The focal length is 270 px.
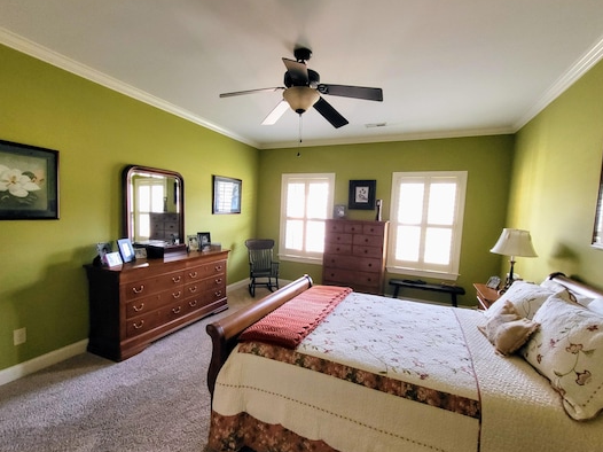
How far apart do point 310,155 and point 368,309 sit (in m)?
3.29

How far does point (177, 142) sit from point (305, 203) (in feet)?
7.66

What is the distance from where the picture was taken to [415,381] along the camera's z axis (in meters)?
1.29

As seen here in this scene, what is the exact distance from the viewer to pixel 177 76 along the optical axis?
8.31 feet

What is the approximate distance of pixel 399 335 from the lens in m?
1.76

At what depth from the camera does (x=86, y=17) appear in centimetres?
180

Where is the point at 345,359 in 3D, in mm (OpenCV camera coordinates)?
(227, 706, 1418)

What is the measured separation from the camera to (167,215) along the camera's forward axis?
11.1ft

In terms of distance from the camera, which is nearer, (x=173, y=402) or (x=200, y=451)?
(x=200, y=451)

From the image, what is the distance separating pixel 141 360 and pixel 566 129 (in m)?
4.27

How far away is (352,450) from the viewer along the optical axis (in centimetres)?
130

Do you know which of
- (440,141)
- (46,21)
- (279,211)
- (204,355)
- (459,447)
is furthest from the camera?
(279,211)

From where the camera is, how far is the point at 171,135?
3.37 m

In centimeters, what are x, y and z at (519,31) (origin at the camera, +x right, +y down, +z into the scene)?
(141, -125, 186)

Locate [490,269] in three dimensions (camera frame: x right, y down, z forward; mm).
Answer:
(2661, 621, 3943)

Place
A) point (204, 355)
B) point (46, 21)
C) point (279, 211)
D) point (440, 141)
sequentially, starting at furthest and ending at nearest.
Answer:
point (279, 211) > point (440, 141) > point (204, 355) > point (46, 21)

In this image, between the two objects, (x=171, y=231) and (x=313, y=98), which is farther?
(x=171, y=231)

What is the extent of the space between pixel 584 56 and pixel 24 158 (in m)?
4.30

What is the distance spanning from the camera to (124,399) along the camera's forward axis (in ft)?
6.37

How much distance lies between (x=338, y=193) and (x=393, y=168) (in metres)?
0.95

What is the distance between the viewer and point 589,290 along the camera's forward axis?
1.80m

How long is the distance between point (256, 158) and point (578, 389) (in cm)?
489

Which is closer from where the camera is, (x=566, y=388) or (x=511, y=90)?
(x=566, y=388)
